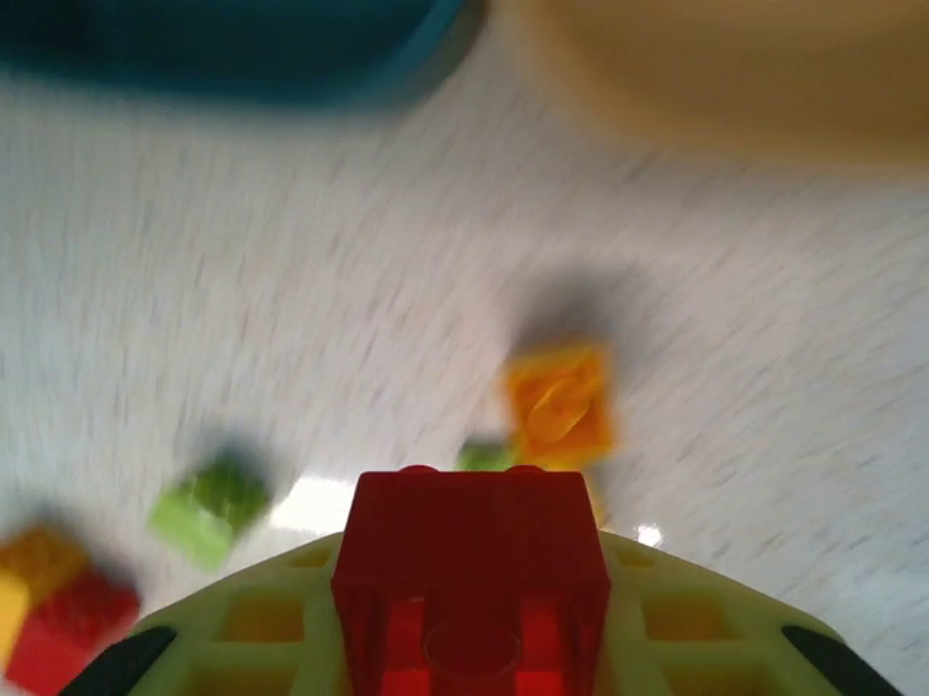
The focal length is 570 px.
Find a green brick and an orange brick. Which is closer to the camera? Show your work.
Green brick: at (212, 505), depth ≈ 20.9 cm
Orange brick: at (559, 399), depth ≈ 17.0 cm
Depths: 17.0 < 20.9
Answer: orange brick
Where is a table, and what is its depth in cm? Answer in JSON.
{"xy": [292, 290], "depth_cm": 21.9}
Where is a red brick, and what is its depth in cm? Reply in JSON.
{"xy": [472, 551], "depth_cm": 6.8}
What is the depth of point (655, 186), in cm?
19.4
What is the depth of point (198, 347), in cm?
22.8
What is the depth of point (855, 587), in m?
0.207
